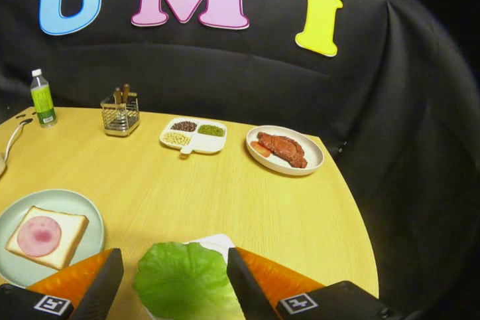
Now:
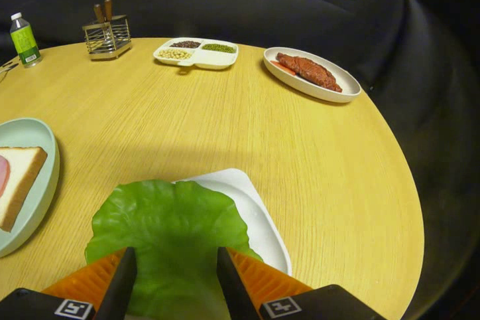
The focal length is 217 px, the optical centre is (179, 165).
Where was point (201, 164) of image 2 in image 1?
[199, 235]
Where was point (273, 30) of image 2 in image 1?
[257, 104]
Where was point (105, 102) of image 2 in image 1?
[125, 180]
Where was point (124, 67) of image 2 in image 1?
[136, 147]
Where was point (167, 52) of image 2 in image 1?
[170, 135]
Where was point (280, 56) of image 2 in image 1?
[260, 135]
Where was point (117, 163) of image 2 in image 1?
[142, 231]
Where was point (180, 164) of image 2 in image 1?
[186, 233]
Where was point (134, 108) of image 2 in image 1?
[149, 188]
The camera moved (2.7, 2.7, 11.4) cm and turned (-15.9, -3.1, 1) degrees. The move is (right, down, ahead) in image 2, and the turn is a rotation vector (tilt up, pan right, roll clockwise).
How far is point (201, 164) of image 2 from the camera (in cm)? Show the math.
Same point in image 1: (199, 235)
Lens distortion: too large to triangulate
Depth by eye ≈ 21.2 cm
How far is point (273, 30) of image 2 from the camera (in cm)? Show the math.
Same point in image 1: (257, 104)
Lens distortion: too large to triangulate
Depth by eye ≈ 44.3 cm
